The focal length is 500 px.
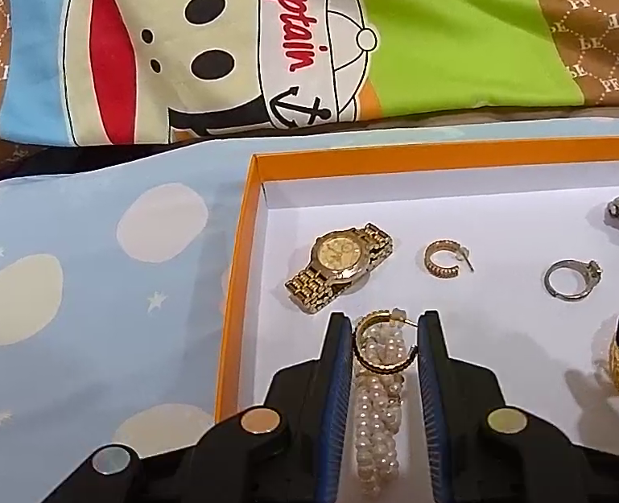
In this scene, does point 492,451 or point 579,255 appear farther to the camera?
point 579,255

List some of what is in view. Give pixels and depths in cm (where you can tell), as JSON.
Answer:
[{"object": "pearl bracelet", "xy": [379, 424]}, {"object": "orange tray", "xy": [232, 319], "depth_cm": 15.7}, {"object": "gold hoop earring", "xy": [385, 340]}, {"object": "gold watch", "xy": [339, 267], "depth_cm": 18.5}]

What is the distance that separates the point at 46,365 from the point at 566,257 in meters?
0.223

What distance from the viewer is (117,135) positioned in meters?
0.306

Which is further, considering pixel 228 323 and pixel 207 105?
pixel 207 105

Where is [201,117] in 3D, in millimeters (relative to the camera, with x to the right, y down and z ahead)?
(-69, -82, 298)

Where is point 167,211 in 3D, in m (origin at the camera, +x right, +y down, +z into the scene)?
(-0.070, -0.018, 0.236)

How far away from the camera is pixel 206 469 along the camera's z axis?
7.2cm

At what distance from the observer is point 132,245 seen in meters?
0.223

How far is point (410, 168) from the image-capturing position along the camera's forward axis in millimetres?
211

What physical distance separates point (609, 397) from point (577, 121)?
0.175m

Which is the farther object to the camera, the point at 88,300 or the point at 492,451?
the point at 88,300

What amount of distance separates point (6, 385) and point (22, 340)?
0.023 m

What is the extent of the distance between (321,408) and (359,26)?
290mm

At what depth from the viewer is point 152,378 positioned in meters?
0.176

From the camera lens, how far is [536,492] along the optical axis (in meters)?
0.061

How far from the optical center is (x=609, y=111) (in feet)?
1.002

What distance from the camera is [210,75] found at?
0.283 meters
